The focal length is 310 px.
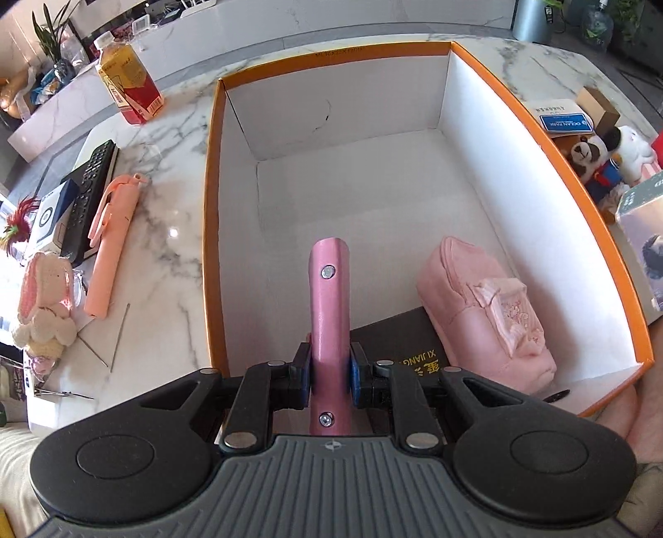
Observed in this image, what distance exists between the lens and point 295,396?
9.9 centimetres

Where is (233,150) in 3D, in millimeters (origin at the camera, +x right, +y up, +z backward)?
(-77, 101, -223)

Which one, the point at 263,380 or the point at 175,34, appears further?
the point at 175,34

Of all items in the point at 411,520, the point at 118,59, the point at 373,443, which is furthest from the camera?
the point at 118,59

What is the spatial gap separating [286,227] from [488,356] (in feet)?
0.65

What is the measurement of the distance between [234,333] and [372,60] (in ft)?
0.79

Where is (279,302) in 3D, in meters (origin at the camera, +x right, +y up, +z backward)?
(-0.042, -0.021, -0.249)

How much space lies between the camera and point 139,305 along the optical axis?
0.27 metres

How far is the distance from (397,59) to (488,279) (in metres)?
0.20

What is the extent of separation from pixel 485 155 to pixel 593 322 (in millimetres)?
166

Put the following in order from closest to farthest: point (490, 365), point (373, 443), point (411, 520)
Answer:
point (411, 520) < point (373, 443) < point (490, 365)

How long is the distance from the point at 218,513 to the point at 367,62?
0.29 m

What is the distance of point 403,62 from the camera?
220 millimetres

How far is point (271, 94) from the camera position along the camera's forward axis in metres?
0.23

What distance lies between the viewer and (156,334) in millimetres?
252

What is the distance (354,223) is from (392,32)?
1.53 metres

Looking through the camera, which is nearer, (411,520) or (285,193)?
(411,520)

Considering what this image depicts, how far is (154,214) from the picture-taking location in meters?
0.31

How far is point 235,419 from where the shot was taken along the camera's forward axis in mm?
67

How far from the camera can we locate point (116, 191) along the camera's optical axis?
29.0cm

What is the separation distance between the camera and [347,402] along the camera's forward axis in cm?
12.4

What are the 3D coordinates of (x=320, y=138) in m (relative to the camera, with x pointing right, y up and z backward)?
(-0.011, 0.137, -0.284)

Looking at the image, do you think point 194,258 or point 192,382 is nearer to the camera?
point 192,382
